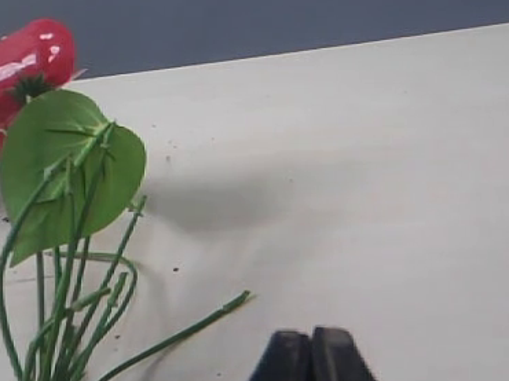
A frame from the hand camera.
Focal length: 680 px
In the camera's view, shifting the gripper which way, right or left, would widen the sideways gap to the green leaf?
=> Right
Drag the green leaf horizontally toward the nearest side edge of the frame. Which of its sides is at the back, right or left?
=> Right
